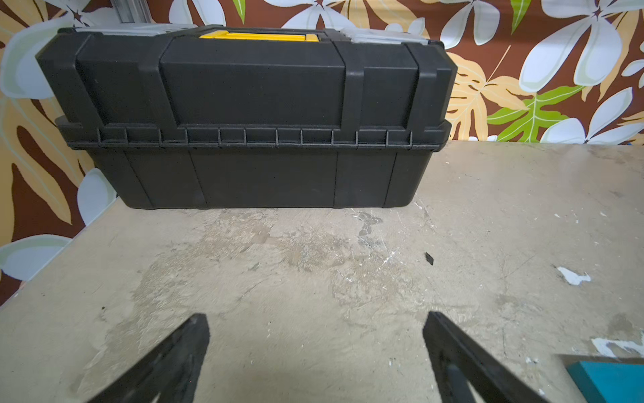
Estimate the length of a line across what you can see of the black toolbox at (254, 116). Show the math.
Actual size ≈ 39.1 cm
Edges: (58, 118), (444, 115)
Size in the image = sqrt((444 - 58)^2 + (118 - 115)^2) = 386 px
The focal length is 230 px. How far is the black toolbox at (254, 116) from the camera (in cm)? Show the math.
Distance = focal length * actual size / size in the image = 230 * 39.1 / 386 = 23.3 cm
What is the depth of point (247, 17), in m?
0.405
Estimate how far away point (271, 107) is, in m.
0.224
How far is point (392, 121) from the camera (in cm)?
23.6
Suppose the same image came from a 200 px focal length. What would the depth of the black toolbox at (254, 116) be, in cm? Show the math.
Distance = focal length * actual size / size in the image = 200 * 39.1 / 386 = 20.3 cm
